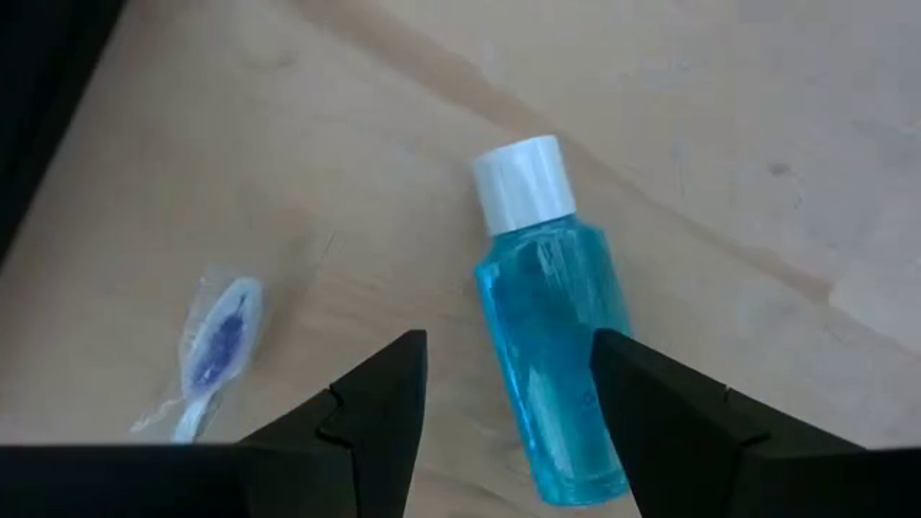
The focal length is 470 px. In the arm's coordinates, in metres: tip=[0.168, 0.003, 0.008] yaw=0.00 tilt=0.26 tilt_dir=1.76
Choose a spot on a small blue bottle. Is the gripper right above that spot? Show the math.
Small blue bottle: pixel (544, 272)
Going straight down, the gripper lands at: (505, 334)
Offset right in the picture ≈ 0.009 m
Offset up in the picture ≈ 0.016 m
Picture right, in the arm's axes = (cos(yaw), sin(yaw)) = (cos(0.00), sin(0.00)) = (1.000, 0.000)
Picture up, in the arm's axes = (-sin(yaw), cos(yaw)) = (0.000, 1.000)
Move = offset right * picture right + offset up * picture up = 0.009 * (1.000, 0.000) + 0.016 * (0.000, 1.000) = (0.009, 0.016) m
Goal = tip + move = (0.168, 0.003) + (0.009, 0.016) = (0.177, 0.019) m
Length of the move = sqrt(0.009^2 + 0.016^2) = 0.018 m
Lined up (within 0.02 m)? 0.018 < 0.02, so yes
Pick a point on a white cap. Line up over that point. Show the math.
White cap: pixel (520, 171)
Going straight down, the gripper lands at: (505, 334)
Offset right in the picture ≈ 0.003 m
Offset up in the picture ≈ 0.041 m
Picture right, in the arm's axes = (cos(yaw), sin(yaw)) = (cos(0.00), sin(0.00)) = (1.000, 0.000)
Picture up, in the arm's axes = (-sin(yaw), cos(yaw)) = (0.000, 1.000)
Move = offset right * picture right + offset up * picture up = 0.003 * (1.000, 0.000) + 0.041 * (0.000, 1.000) = (0.003, 0.041) m
Goal = tip + move = (0.168, 0.003) + (0.003, 0.041) = (0.171, 0.044) m
Length of the move = sqrt(0.003^2 + 0.041^2) = 0.041 m
Lined up before the move (within 0.02 m)? 0.041 >= 0.02, so no
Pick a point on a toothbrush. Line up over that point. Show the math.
Toothbrush: pixel (216, 361)
Going straight down, the gripper lands at: (505, 334)
Offset right in the picture ≈ -0.084 m
Offset up in the picture ≈ -0.012 m
Picture right, in the arm's axes = (cos(yaw), sin(yaw)) = (cos(0.00), sin(0.00)) = (1.000, 0.000)
Picture up, in the arm's axes = (-sin(yaw), cos(yaw)) = (0.000, 1.000)
Move = offset right * picture right + offset up * picture up = -0.084 * (1.000, 0.000) + (-0.012) * (0.000, 1.000) = (-0.084, -0.012) m
Goal = tip + move = (0.168, 0.003) + (-0.084, -0.012) = (0.084, -0.009) m
Length of the move = sqrt((-0.084)^2 + (-0.012)^2) = 0.085 m
Lined up before the move (within 0.02 m)? 0.085 >= 0.02, so no
